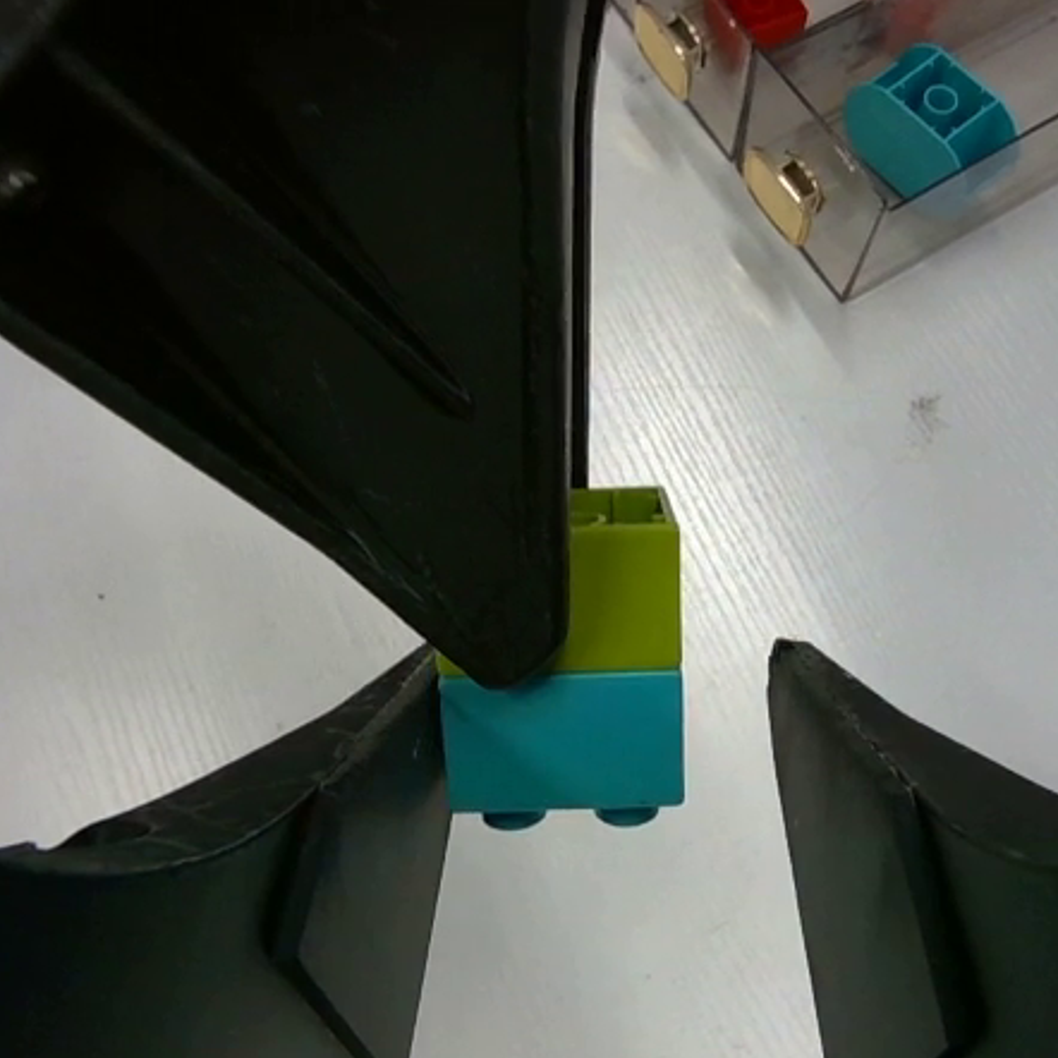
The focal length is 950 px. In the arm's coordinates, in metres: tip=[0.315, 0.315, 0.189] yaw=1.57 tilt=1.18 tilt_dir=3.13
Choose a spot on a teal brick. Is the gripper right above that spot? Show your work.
Teal brick: at (568, 738)
Where the gripper would land: (614, 659)
Offset right in the image ≈ -0.006 m
Offset up in the image ≈ -0.014 m
Image right, in the arm's axes = (cos(yaw), sin(yaw)) = (cos(1.57), sin(1.57)) = (0.001, 1.000)
Image up, in the arm's axes = (-sin(yaw), cos(yaw)) = (-1.000, 0.001)
Move = offset right × image right + offset up × image up = -0.006 × (0.001, 1.000) + (-0.014) × (-1.000, 0.001) = (0.014, -0.006) m
Target = tip + move = (0.315, 0.315) + (0.014, -0.006) = (0.329, 0.309) m
Distance to move = √(0.014² + (-0.006)²) = 0.015 m
Lined up (within 0.02 m)? 0.015 < 0.02, so yes
